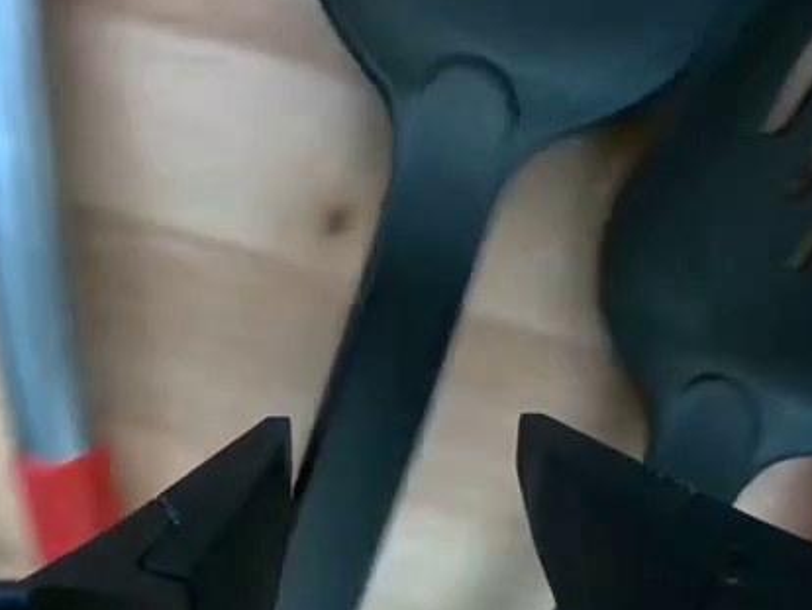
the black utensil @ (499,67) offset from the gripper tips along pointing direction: 0.2 inches
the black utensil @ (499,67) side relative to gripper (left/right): right
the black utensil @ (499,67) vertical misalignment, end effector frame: up: 2.4 inches
